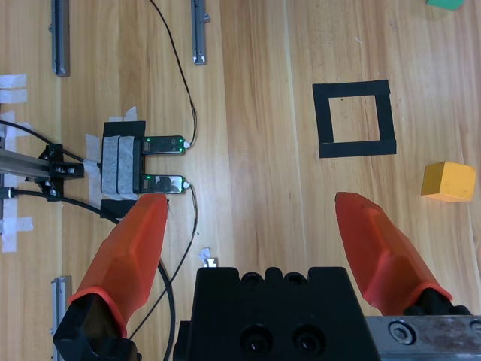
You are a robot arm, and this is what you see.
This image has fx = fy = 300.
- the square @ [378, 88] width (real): 10 cm
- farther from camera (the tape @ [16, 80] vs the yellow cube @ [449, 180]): The tape
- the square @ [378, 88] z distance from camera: 39 cm
